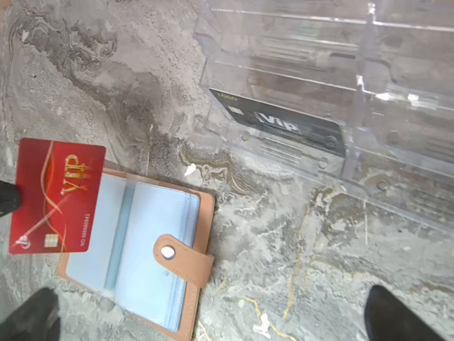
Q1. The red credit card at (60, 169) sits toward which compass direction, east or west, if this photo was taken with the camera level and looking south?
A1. east

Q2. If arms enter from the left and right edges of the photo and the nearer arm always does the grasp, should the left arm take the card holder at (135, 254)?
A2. yes

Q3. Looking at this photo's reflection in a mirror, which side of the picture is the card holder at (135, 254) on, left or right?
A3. right

